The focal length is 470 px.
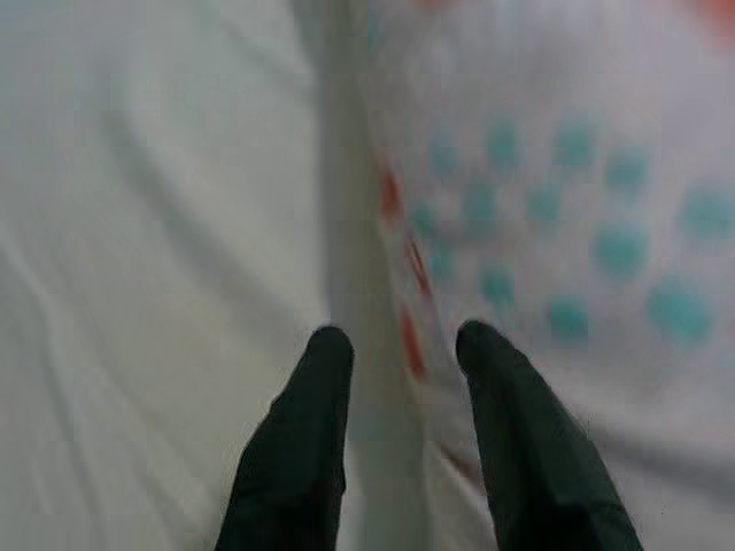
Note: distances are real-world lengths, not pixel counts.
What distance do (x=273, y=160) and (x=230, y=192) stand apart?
3.9 cm

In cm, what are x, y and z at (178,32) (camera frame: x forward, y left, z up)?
(44.0, 17.9, 22.7)

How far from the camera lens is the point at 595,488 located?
0.204 ft

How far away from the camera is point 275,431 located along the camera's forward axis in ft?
0.229

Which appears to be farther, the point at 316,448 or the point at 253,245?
the point at 253,245

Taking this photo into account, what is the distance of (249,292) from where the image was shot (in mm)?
290

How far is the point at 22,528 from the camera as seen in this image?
0.244 metres

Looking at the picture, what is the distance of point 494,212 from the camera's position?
15.3cm

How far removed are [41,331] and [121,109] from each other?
0.652 ft

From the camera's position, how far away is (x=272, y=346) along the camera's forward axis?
27.2 cm

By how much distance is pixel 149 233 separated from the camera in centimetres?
32.6

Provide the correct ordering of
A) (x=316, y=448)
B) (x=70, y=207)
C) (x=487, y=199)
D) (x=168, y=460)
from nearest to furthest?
(x=316, y=448) → (x=487, y=199) → (x=168, y=460) → (x=70, y=207)

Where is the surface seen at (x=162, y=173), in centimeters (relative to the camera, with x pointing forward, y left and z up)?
(35.0, 15.4, 7.5)

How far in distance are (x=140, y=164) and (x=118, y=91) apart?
0.327ft

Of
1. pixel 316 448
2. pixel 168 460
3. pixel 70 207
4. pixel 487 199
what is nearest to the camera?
pixel 316 448

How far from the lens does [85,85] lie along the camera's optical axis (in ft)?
1.377

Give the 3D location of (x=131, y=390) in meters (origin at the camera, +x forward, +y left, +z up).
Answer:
(0.273, 0.139, -0.068)

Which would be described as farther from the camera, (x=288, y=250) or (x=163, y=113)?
(x=163, y=113)

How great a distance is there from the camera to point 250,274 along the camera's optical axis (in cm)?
29.6

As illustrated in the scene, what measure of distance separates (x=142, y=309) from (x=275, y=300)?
3.46 inches

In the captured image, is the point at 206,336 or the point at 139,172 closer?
the point at 206,336

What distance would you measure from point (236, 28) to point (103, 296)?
27.4cm

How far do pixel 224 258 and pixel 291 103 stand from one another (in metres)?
0.141
